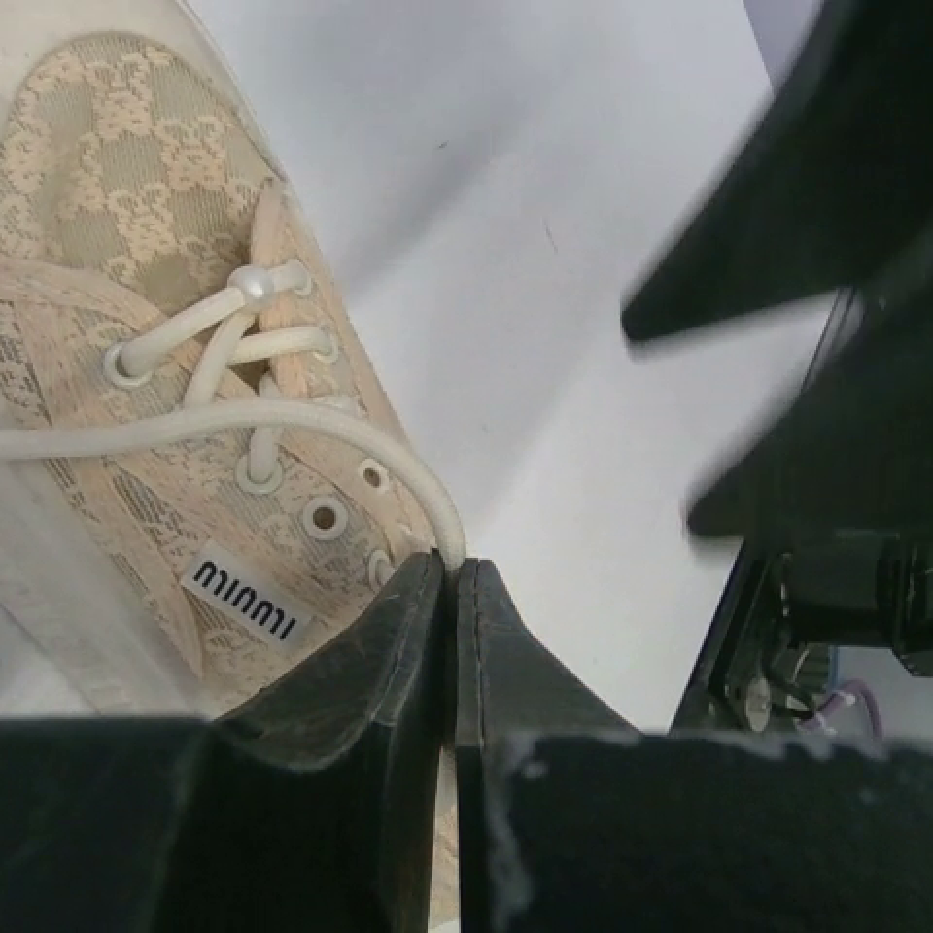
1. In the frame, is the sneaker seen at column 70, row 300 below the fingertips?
No.
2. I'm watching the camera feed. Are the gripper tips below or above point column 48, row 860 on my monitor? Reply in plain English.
The gripper tips appear above point column 48, row 860 in the frame.
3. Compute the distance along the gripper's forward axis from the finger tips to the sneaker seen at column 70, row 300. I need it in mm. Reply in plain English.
The forward offset of the sneaker seen at column 70, row 300 from the gripper's fingertips along the tool axis is 38 millimetres.
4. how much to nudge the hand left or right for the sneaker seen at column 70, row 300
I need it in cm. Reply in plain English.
The left/right displacement of the sneaker seen at column 70, row 300 relative to the tool tip is 7.1 centimetres to the left.
